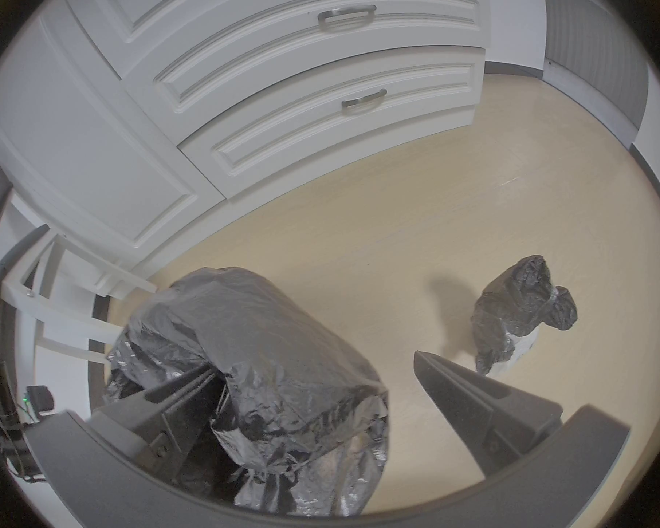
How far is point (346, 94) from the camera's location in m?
0.31

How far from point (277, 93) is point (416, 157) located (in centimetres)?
36.9

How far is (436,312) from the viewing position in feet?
0.93

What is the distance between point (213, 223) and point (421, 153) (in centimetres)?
61.9

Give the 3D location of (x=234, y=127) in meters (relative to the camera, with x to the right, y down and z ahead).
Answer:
(-0.190, -0.275, 0.300)

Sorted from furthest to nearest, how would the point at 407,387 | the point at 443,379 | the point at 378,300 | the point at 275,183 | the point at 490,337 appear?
the point at 275,183 → the point at 378,300 → the point at 407,387 → the point at 490,337 → the point at 443,379

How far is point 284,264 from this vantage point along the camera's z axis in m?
0.40

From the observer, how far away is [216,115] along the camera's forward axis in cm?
26.3

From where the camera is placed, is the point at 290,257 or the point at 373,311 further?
the point at 290,257

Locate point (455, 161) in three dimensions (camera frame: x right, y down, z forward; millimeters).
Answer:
(329, -263, 400)

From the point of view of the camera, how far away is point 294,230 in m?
0.43

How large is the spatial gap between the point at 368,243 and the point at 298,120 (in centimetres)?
30.1

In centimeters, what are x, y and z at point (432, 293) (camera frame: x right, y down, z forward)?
(17.5, 5.0, 29.8)

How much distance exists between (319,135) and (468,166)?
1.247 ft

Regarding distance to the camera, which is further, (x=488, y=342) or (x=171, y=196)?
(x=171, y=196)

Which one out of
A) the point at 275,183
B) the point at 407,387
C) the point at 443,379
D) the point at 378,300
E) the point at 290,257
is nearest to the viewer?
the point at 443,379

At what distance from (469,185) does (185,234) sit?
2.546 ft

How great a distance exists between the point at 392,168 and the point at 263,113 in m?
0.33

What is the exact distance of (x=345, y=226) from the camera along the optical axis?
1.319 feet

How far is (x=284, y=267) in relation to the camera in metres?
0.40

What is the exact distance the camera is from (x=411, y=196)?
1.279 ft

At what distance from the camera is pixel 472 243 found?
12.20 inches

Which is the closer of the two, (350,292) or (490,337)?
(490,337)
